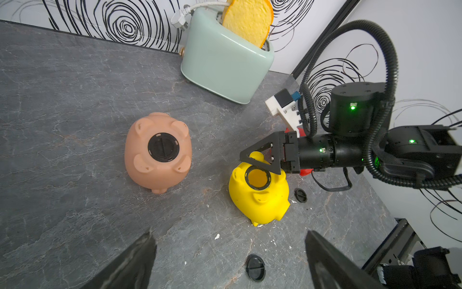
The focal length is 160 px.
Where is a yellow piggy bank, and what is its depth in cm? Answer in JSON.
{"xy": [259, 189], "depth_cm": 28.8}
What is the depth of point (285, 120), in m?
0.30
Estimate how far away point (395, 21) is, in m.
0.55
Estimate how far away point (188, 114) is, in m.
0.42
